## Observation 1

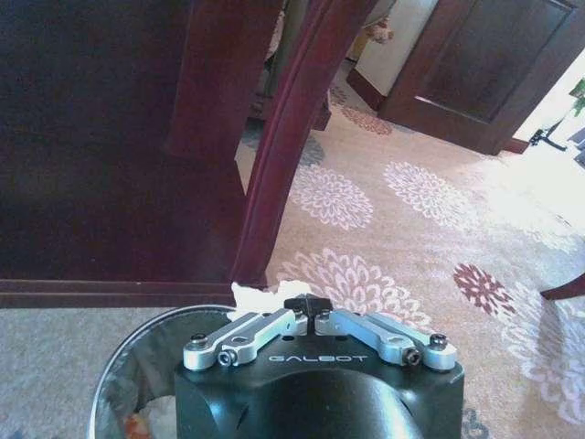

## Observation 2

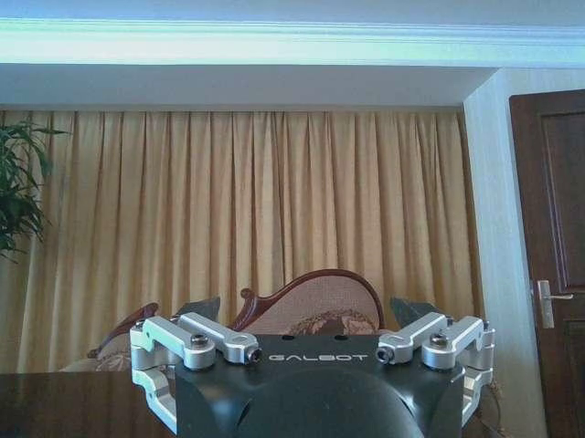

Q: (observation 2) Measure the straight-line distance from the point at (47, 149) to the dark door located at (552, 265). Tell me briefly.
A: ~135.2 inches
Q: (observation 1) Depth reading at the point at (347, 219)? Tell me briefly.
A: Roughly 43.9 inches from the viewpoint.
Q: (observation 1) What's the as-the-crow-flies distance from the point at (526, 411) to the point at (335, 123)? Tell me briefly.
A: 50.5 inches or so.
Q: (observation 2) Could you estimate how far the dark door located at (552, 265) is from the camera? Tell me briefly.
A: 71.3 inches from the camera.
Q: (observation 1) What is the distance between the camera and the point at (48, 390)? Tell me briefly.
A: Maybe 20.3 inches.
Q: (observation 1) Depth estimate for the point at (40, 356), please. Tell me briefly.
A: Approximately 21.3 inches.
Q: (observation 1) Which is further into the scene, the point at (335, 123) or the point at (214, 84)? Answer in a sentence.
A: The point at (335, 123) is further away.
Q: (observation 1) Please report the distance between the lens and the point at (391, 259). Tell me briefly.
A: Roughly 41.2 inches from the viewpoint.
